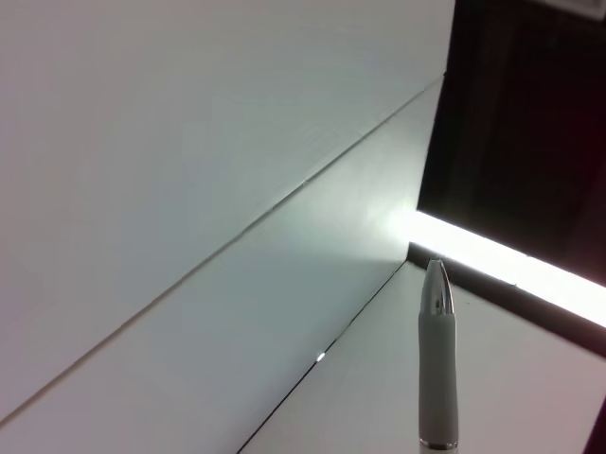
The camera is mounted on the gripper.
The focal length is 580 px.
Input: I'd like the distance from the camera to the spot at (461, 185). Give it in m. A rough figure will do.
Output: 3.24 meters, roughly.
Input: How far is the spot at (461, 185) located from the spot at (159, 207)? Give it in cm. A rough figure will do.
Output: I'd say 296 centimeters.
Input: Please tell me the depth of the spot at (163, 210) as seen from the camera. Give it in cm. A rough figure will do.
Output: The depth is 47 centimeters.
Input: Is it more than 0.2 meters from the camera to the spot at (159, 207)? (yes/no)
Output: yes
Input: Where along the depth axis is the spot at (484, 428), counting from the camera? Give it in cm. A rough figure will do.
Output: 85 centimeters from the camera.
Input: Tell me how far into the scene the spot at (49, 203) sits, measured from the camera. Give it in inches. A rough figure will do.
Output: It's 15 inches away.
